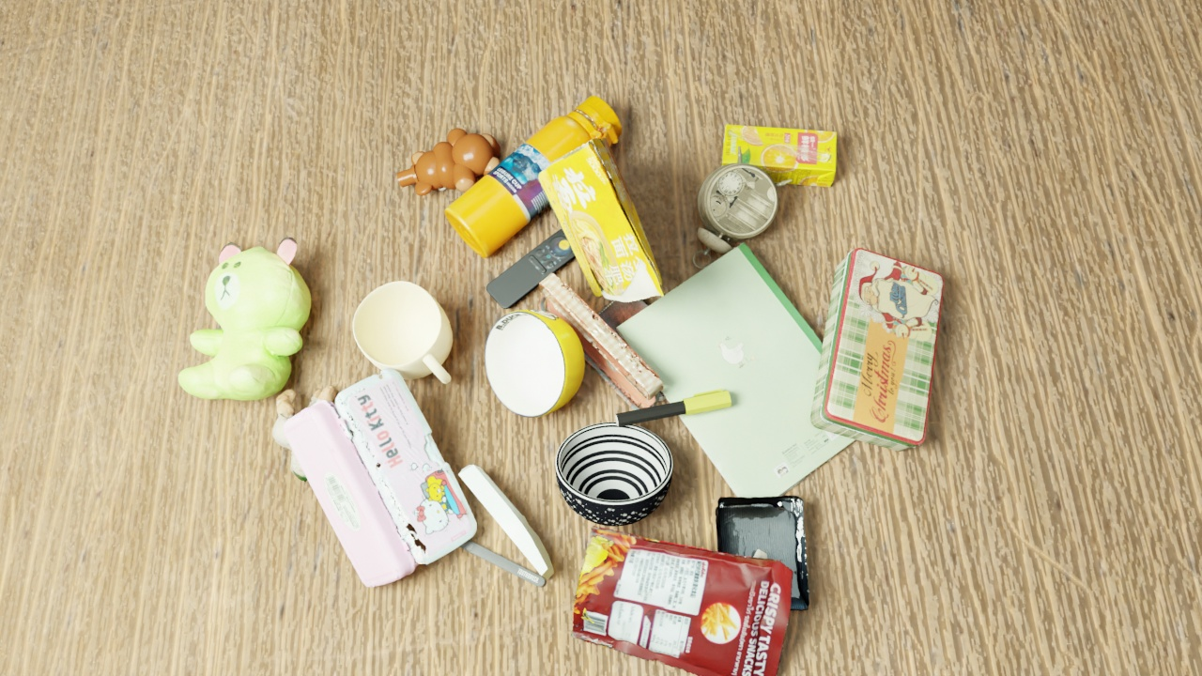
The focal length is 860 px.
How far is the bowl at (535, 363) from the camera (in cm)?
94.6
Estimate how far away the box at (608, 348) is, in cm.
95.6
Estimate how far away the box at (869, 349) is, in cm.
93.2
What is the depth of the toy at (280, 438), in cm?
94.5
